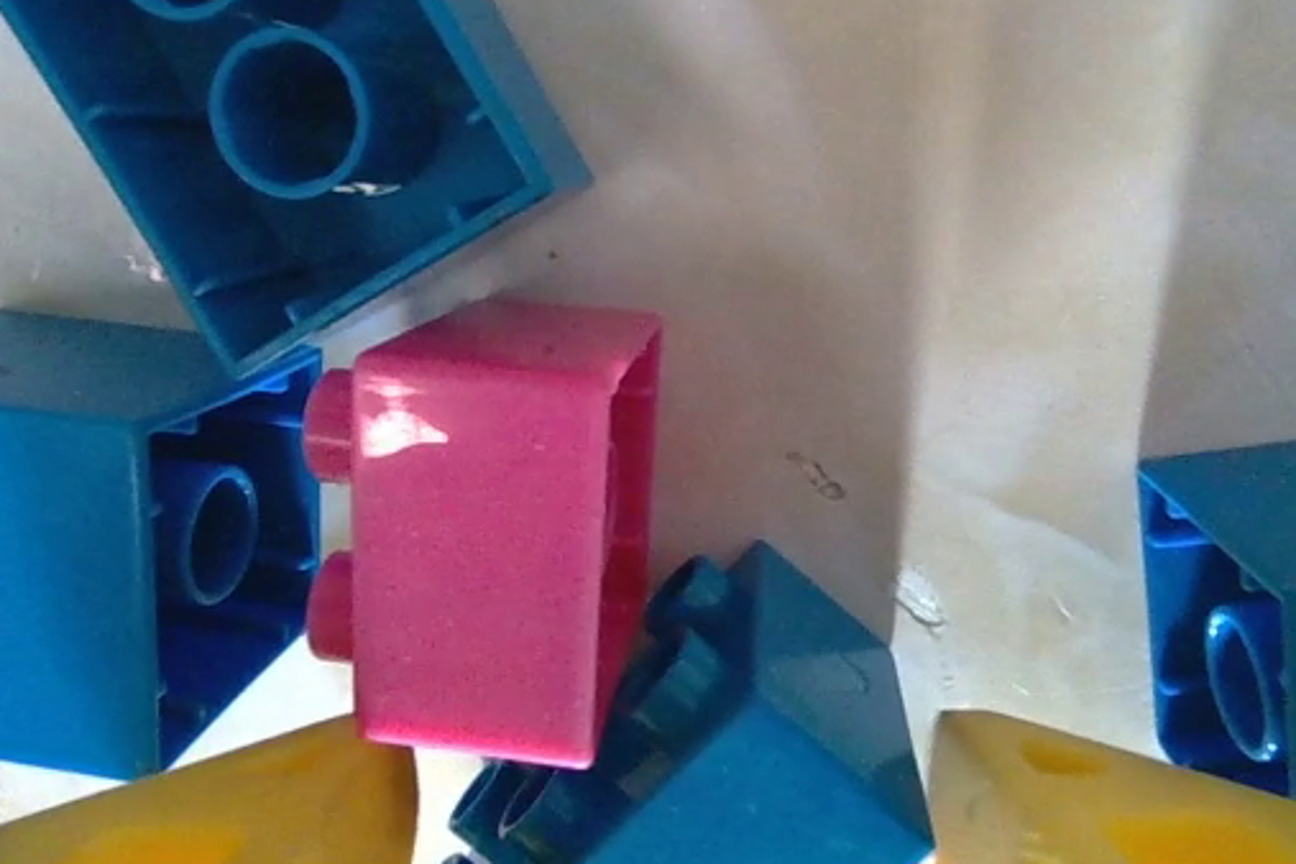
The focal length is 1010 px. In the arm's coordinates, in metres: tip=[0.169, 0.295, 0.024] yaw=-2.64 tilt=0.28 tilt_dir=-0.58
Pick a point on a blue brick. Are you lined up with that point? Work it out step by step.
Blue brick: pixel (732, 780)
Spot straight below the gripper: (674, 761)
Offset right in the picture: about 0.007 m
Offset up in the picture: about 0.006 m
Picture right, in the arm's axes = (cos(yaw), sin(yaw)) = (cos(-2.64), sin(-2.64)) = (-0.877, -0.481)
Picture up, in the arm's axes = (-sin(yaw), cos(yaw)) = (0.481, -0.877)
Move = offset right * picture right + offset up * picture up = 0.007 * (-0.877, -0.481) + 0.006 * (0.481, -0.877) = (-0.003, -0.009) m
Target = tip + move = (0.169, 0.295) + (-0.003, -0.009) = (0.166, 0.286) m
Distance to move = sqrt((-0.003)^2 + (-0.009)^2) = 0.009 m
Lined up (within 0.02 m)? 0.009 < 0.02, so yes
